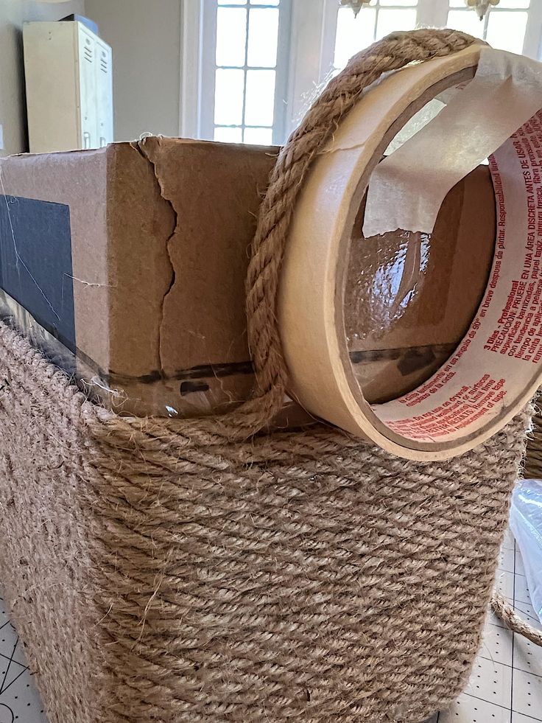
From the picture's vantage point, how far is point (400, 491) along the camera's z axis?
0.47 metres

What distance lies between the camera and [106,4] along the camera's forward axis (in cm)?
291

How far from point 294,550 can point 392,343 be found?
0.56ft

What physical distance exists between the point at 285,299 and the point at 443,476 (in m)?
0.24

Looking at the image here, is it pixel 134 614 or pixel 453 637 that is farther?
pixel 453 637

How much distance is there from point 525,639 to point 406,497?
1.16 feet

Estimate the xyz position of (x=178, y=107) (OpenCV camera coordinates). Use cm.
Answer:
(-48, -132, 299)

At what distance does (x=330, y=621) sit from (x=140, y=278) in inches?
12.3

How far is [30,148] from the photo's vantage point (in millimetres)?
2520

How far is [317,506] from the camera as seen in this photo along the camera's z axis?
1.39 ft

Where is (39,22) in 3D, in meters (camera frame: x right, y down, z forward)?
(-0.96, -1.40, 2.38)

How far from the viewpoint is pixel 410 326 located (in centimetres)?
45

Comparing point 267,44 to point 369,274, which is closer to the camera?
point 369,274

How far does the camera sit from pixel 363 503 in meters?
0.45

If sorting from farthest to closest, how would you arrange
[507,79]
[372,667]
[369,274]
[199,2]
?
[199,2], [372,667], [369,274], [507,79]

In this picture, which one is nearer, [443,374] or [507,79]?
[507,79]

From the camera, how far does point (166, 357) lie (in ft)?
1.15

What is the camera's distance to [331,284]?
0.31 m

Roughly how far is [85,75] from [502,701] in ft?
8.55

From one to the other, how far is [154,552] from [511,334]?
1.01 feet

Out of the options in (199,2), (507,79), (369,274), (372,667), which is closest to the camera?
(507,79)

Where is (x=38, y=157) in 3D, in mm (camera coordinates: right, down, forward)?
(-174, -153, 429)

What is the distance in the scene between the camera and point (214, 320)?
0.36 metres
